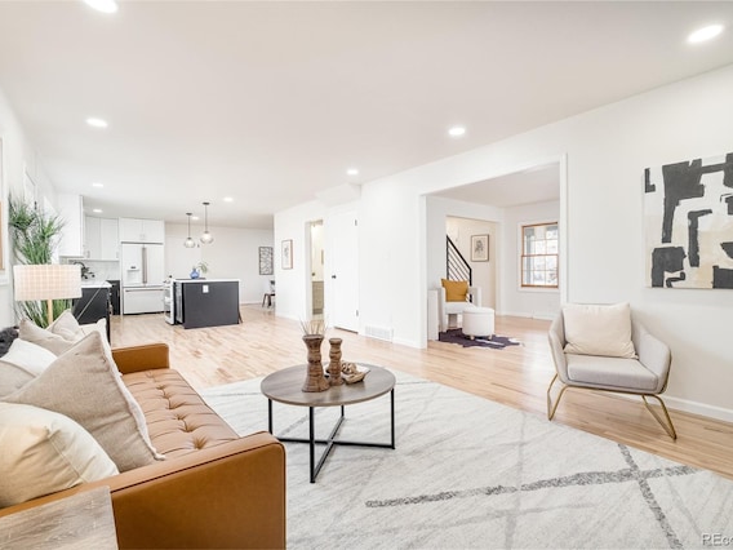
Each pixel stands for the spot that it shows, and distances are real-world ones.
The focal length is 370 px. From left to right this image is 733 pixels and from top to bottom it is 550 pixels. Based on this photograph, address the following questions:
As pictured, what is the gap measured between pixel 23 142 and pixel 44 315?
67.5 inches

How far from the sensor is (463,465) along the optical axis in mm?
2078

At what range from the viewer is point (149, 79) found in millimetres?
2709

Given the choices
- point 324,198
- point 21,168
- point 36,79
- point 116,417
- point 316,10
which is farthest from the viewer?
point 324,198

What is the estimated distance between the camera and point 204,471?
101cm

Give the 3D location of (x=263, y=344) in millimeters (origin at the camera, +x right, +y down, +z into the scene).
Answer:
(-1531, 1032, 5508)

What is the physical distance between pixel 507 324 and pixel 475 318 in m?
1.70

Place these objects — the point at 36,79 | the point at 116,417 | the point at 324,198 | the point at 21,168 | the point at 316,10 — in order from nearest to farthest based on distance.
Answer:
the point at 116,417, the point at 316,10, the point at 36,79, the point at 21,168, the point at 324,198

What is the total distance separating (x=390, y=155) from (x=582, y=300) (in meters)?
2.68

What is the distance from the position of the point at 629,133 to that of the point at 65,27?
13.2 ft

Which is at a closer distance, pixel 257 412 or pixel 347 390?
pixel 347 390

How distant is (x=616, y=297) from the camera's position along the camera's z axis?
3111 millimetres

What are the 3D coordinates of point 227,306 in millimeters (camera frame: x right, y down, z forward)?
(-2788, 636, 7425)

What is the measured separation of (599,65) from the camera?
8.25ft

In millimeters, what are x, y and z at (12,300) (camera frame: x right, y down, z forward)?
(-2794, 198, 2936)

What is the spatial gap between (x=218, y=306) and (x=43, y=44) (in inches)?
217

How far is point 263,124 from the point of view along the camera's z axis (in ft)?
11.6

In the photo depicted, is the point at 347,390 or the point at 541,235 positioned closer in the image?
the point at 347,390

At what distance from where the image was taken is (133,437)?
1123 mm

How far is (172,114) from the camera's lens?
10.8 ft

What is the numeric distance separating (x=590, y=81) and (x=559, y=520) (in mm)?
2906

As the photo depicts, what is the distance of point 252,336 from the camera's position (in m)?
6.15
